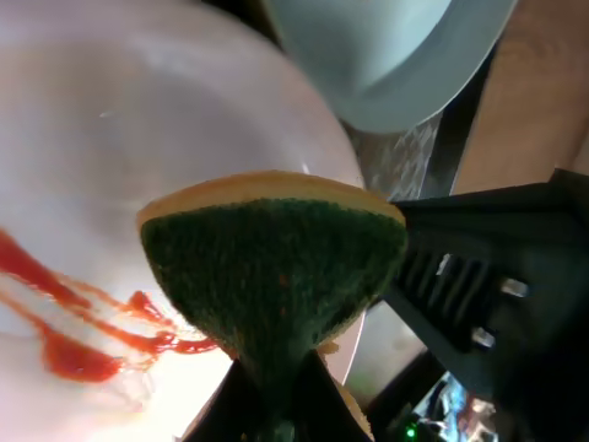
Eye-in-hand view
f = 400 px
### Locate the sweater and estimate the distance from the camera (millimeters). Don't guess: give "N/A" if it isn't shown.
N/A

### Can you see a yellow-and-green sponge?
yes

